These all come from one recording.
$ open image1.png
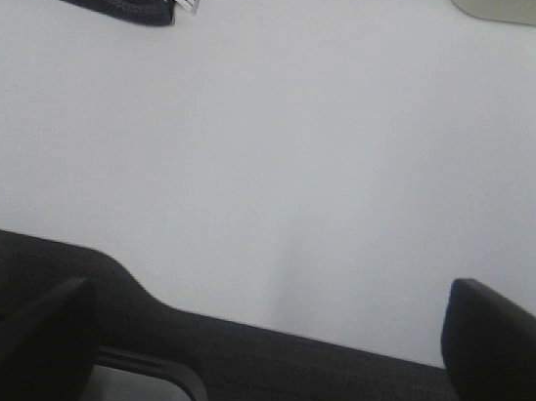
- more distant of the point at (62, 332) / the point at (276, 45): The point at (276, 45)
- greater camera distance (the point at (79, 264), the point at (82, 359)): The point at (79, 264)
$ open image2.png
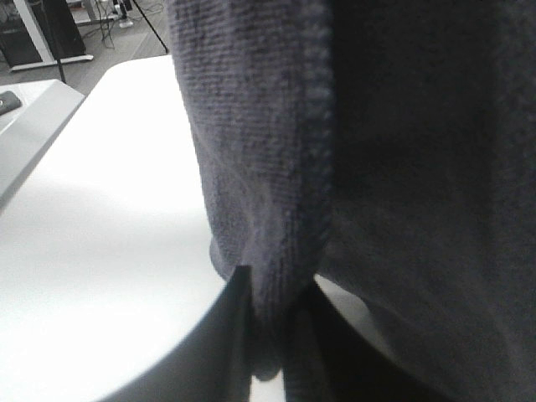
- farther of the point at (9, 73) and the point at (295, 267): The point at (9, 73)
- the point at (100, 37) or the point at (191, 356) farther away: The point at (100, 37)
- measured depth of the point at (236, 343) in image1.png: 297mm
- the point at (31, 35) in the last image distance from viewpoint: 2680mm
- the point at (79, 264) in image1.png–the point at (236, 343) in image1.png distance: 105mm
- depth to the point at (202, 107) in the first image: 315mm
